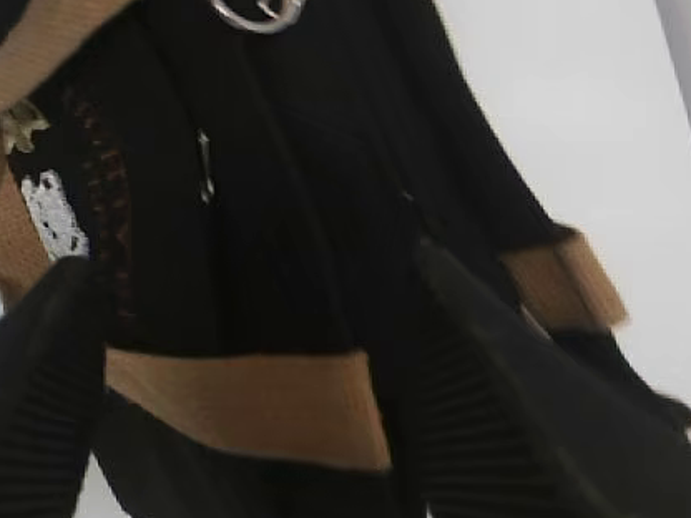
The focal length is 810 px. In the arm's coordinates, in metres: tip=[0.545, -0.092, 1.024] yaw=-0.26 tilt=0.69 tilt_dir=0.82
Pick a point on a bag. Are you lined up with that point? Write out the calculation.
Bag: at (218, 118)
Where the gripper would land if lowered vertically: (36, 302)
Gap right in the image: about 0.022 m
Gap up in the image: about 0.047 m
Image right, in the arm's axes = (cos(yaw), sin(yaw)) = (cos(-0.26), sin(-0.26)) = (0.966, -0.257)
Image up, in the arm's axes = (-sin(yaw), cos(yaw)) = (0.257, 0.966)
Move = gap right * image right + gap up * image up = 0.022 * (0.966, -0.257) + 0.047 * (0.257, 0.966) = (0.033, 0.040) m
Target = tip + move = (0.545, -0.092) + (0.033, 0.040) = (0.578, -0.052) m
Distance to move = sqrt(0.033^2 + 0.040^2) = 0.052 m
Lined up (within 0.02 m)? 0.052 >= 0.02, so no
